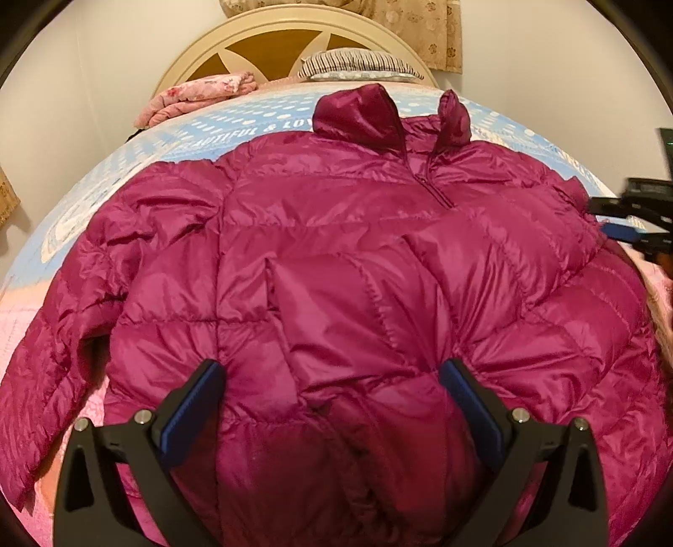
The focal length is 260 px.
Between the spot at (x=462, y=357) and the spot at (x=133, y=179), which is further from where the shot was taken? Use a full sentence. Comparing the spot at (x=462, y=357) and the spot at (x=133, y=179), the more distant object is the spot at (x=133, y=179).
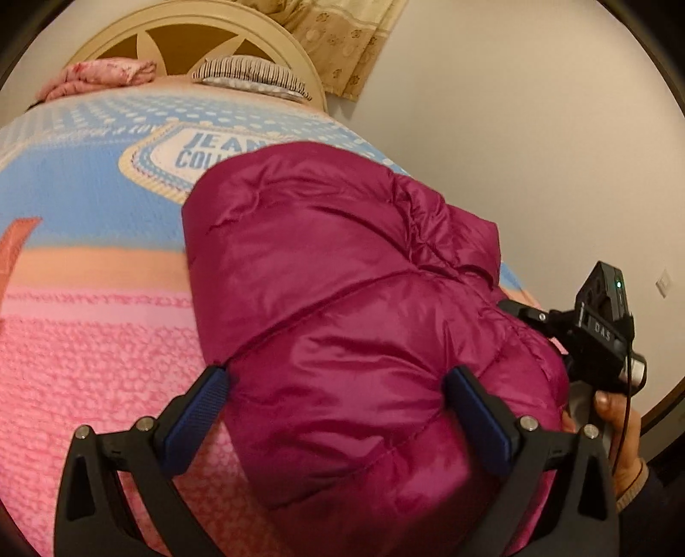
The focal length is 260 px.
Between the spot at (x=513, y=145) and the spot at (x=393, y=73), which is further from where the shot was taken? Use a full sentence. Comparing the spot at (x=513, y=145) and the spot at (x=393, y=73), the more distant object is the spot at (x=393, y=73).
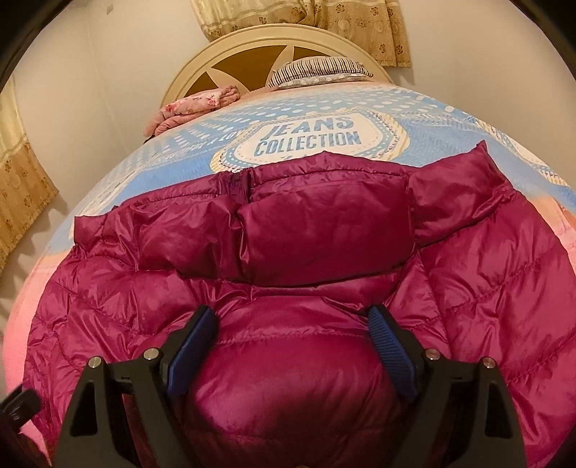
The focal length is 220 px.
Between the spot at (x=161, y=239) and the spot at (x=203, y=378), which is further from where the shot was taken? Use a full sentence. Comparing the spot at (x=161, y=239) and the spot at (x=203, y=378), the more distant object is the spot at (x=161, y=239).
